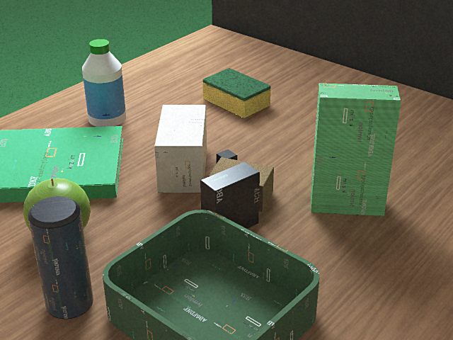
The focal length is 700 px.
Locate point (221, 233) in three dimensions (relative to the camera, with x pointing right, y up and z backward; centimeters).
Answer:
(-0.6, -7.6, -84.1)

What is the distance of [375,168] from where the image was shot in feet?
2.919

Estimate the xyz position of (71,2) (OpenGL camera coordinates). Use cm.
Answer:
(-77.0, 83.4, -349.2)

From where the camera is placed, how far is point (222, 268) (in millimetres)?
840

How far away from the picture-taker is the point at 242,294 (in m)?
0.802

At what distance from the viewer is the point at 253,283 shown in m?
0.816

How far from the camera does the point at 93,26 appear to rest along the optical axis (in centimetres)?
322.2

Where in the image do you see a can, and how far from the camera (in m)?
(61, 256), 0.721 m

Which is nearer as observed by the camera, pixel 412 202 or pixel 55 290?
pixel 55 290

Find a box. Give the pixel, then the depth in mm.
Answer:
[354, 148], 877 mm

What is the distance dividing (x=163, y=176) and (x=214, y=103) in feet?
0.887

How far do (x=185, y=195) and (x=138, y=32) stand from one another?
2.311 meters

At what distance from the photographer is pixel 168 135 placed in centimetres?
95.8

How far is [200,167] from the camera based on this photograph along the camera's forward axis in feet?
3.126

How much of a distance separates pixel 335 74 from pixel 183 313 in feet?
2.190

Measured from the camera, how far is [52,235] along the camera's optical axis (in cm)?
70.5

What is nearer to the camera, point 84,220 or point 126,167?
point 84,220

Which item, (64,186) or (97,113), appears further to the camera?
(97,113)

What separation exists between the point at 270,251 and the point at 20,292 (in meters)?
0.292
